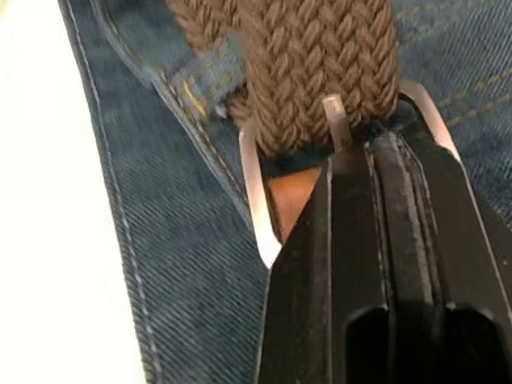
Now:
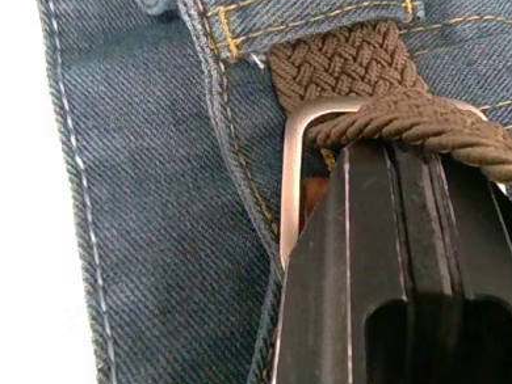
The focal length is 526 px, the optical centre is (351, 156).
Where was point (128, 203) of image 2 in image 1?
[160, 246]
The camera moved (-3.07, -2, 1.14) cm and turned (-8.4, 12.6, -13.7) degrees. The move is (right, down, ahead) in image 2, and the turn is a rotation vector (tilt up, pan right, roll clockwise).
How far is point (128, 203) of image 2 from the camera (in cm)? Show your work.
Same point in image 1: (160, 246)
Lens distortion: small
Without the rotation = (160, 246) rotated by (8.4, -12.6, 13.7) degrees = (10, 107)
Shift in x = 10 - 128 = -118 px
Pixels from centre = 10 - 351 = -341 px
Depth = (focal length * move right - pixels from centre * move ahead) / shift = (526 * (-3.07) - (-341) * 1.14) / (-118) = (-1614.82 - (-388.74)) / (-118) = -1226.08 / (-118) = 10.4 cm
